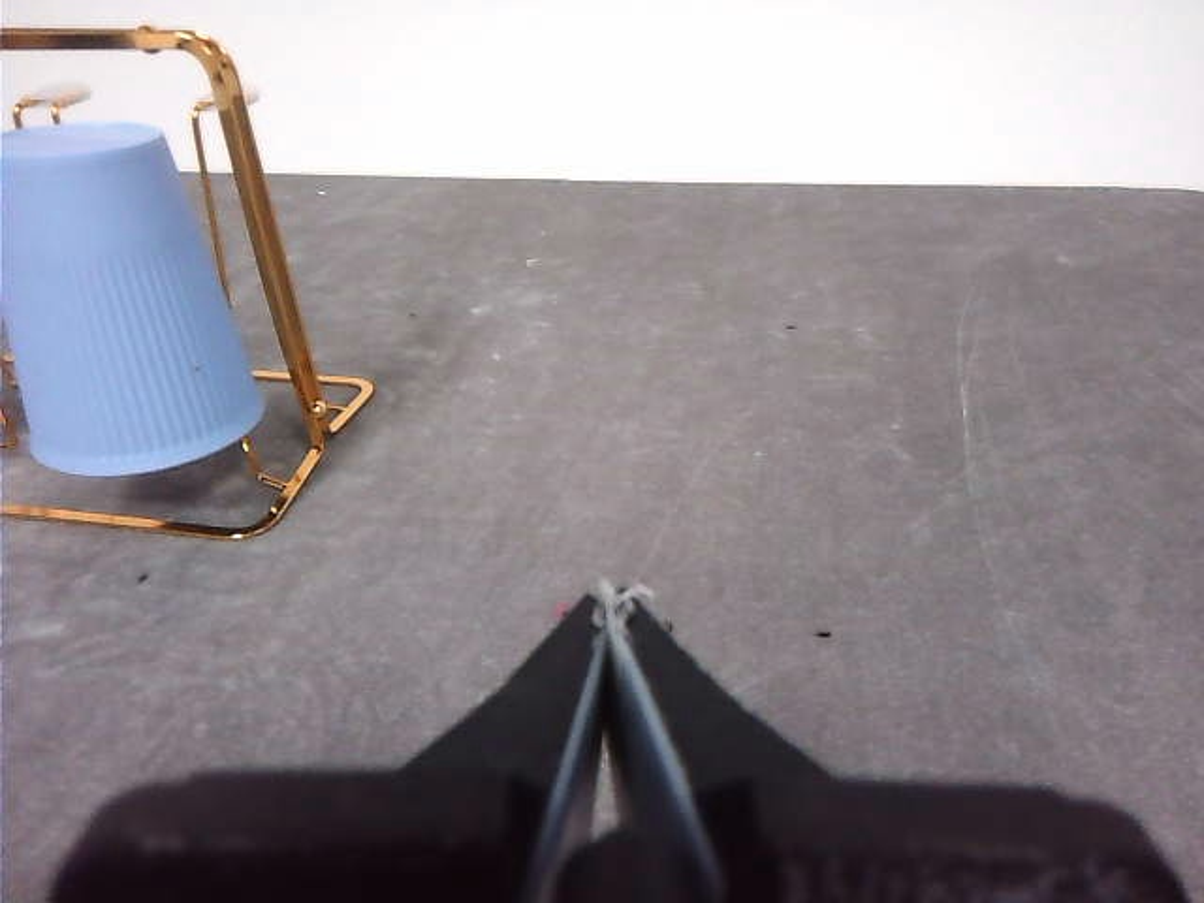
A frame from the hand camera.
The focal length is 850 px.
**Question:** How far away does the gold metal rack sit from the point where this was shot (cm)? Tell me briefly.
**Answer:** Looks like 41.9 centimeters.

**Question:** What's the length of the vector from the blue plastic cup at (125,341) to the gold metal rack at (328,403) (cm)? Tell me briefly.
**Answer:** Around 13.8 centimeters.

